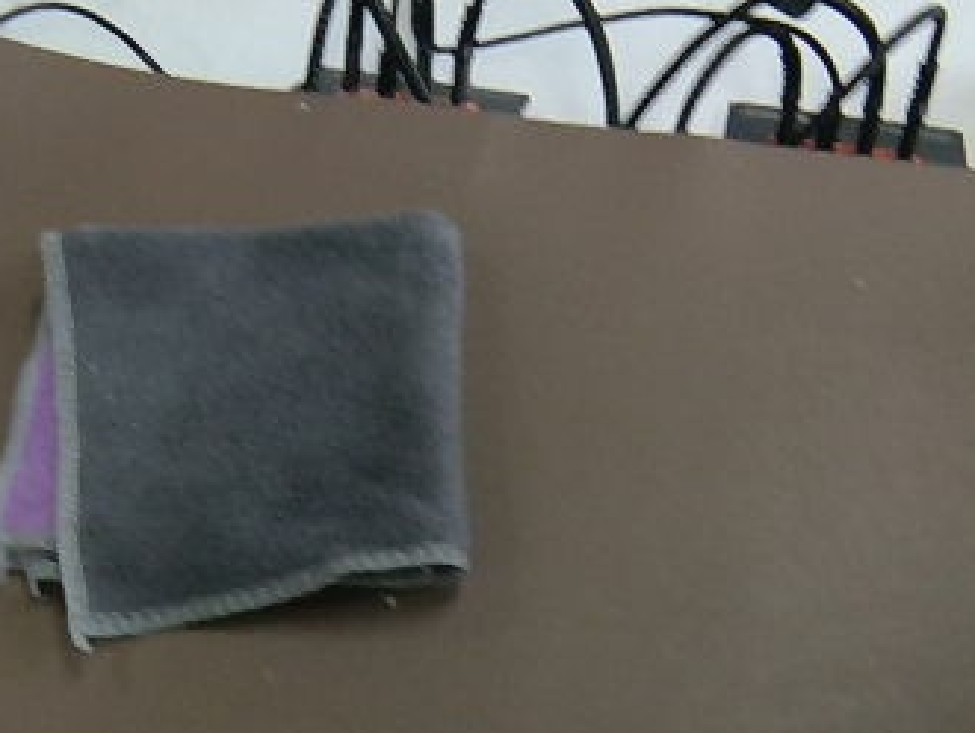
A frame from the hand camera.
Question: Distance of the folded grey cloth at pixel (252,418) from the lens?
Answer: The depth is 37.8 centimeters.

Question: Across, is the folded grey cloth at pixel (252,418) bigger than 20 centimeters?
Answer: No.

